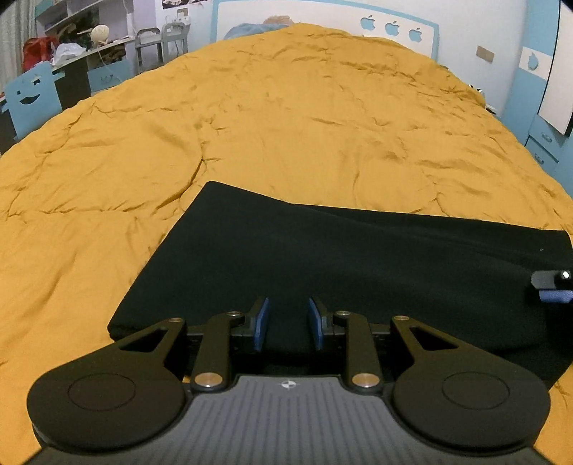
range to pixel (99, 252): 0.215 m
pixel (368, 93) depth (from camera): 0.724 m
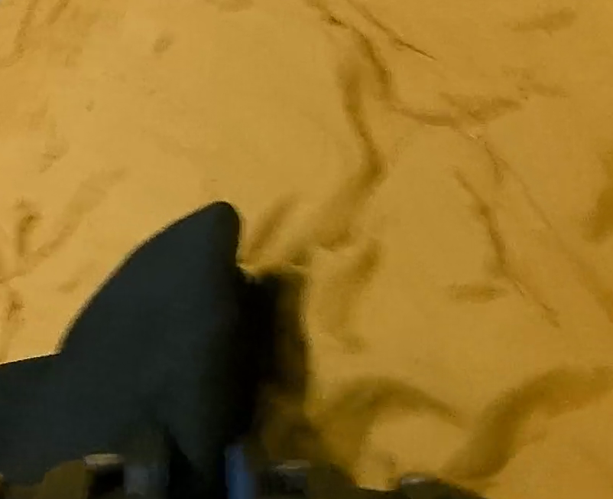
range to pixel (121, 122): 0.450 m
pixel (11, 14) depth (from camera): 1.170 m
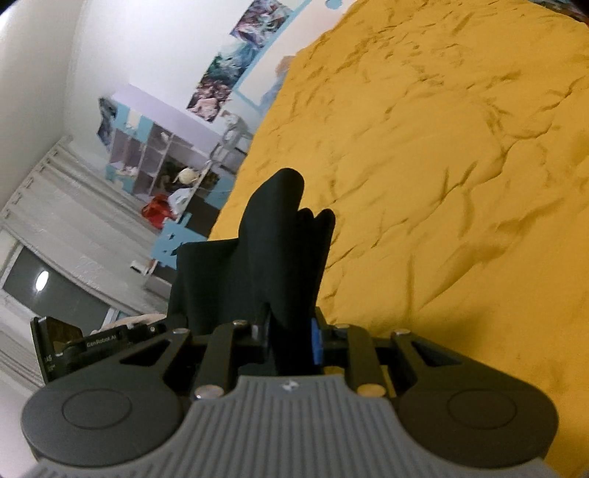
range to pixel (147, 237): 2.817 m
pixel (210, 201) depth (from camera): 2.492 m
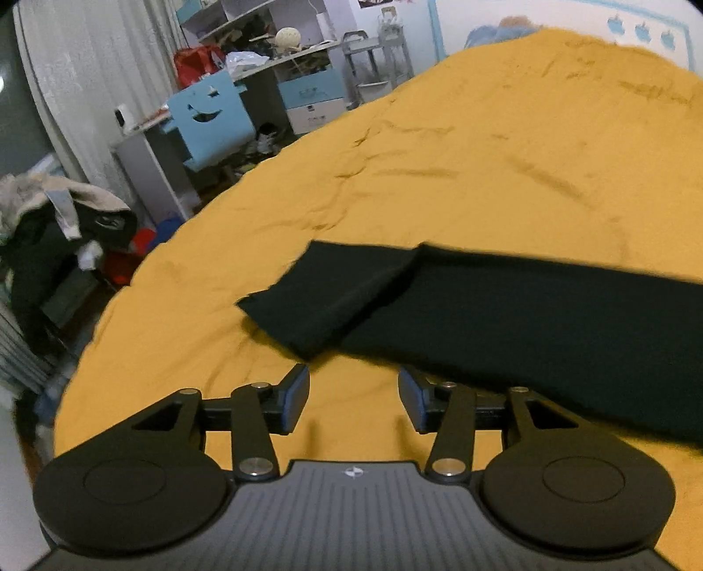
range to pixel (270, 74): 1.717 m
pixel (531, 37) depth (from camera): 0.883 m
